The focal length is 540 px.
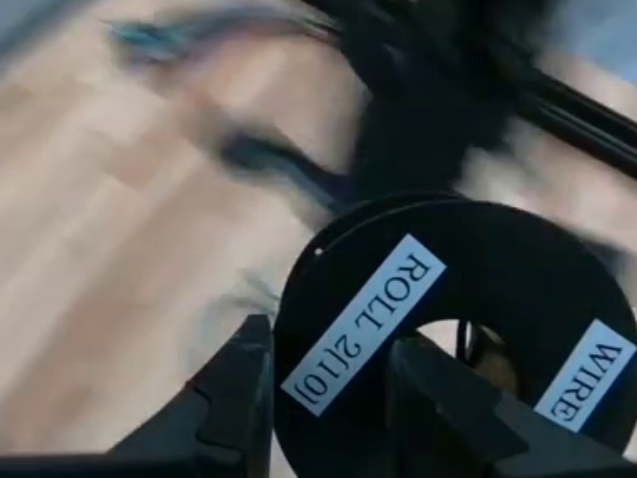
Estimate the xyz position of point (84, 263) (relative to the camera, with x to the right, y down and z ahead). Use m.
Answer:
(-0.180, 0.019, 0.403)

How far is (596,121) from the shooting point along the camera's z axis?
67.1 cm

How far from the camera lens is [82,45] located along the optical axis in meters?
0.514

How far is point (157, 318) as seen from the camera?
0.399 m

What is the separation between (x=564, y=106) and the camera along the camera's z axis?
0.667 meters

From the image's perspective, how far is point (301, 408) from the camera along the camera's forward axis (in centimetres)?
10.3

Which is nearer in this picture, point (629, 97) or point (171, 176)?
point (171, 176)

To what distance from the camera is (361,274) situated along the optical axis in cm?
10.6

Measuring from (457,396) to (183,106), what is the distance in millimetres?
486

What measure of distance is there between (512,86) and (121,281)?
30.9 cm

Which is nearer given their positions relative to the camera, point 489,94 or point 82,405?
point 489,94

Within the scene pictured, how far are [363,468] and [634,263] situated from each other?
22.71 inches

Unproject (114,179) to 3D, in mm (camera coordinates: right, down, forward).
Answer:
(-174, -50, 449)

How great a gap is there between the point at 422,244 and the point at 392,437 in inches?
1.44

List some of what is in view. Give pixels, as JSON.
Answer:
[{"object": "black wire spool", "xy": [462, 356]}]

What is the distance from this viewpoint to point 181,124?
50.1cm

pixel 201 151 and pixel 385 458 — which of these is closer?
pixel 385 458

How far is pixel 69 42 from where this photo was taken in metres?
0.511
